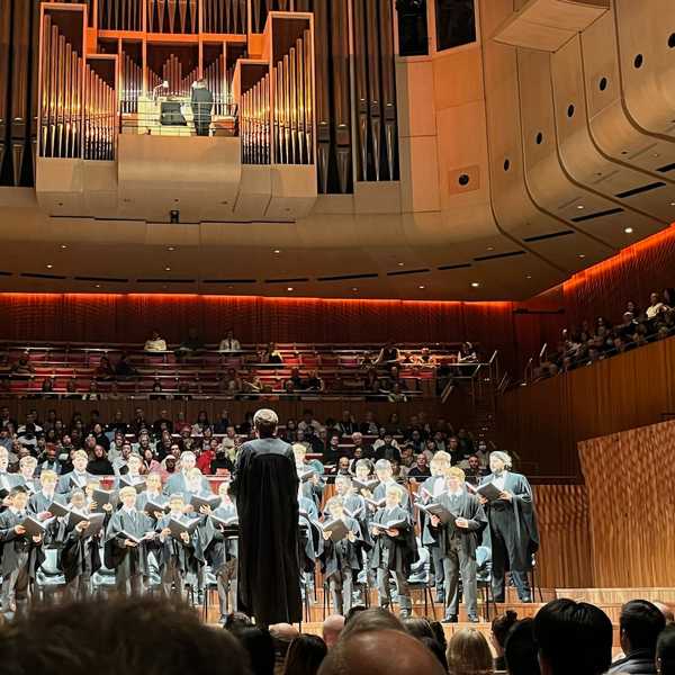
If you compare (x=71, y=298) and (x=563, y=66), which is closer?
(x=563, y=66)

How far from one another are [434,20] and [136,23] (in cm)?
455

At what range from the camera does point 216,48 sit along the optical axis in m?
17.5

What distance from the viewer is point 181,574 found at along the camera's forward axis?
9.88 m

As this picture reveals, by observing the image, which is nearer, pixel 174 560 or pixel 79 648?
pixel 79 648

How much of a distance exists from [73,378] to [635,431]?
8956 millimetres

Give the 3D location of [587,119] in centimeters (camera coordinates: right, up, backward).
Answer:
(305, 265, -1383)

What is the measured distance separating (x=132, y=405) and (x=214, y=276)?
3.08 m

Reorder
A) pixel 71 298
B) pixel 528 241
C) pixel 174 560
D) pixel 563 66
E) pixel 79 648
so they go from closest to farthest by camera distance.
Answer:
pixel 79 648
pixel 174 560
pixel 563 66
pixel 528 241
pixel 71 298

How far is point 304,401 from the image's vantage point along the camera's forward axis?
1827 centimetres

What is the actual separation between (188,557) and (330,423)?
22.9 feet

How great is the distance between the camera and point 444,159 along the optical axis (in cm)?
1691

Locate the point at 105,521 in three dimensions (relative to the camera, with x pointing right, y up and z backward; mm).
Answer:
(-2012, -1593, -9828)

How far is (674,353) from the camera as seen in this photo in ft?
45.5

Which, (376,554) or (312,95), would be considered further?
(312,95)

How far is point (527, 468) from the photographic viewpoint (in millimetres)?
18234

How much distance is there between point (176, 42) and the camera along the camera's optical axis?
56.4 feet

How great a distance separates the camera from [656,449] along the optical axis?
44.1 ft

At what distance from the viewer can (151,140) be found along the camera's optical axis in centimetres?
1541

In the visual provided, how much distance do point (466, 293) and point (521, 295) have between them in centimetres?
103

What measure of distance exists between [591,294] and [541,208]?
496cm

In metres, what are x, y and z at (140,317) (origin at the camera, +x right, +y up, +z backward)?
(-3.70, 0.37, -21.28)

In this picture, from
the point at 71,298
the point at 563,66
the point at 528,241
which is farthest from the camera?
the point at 71,298
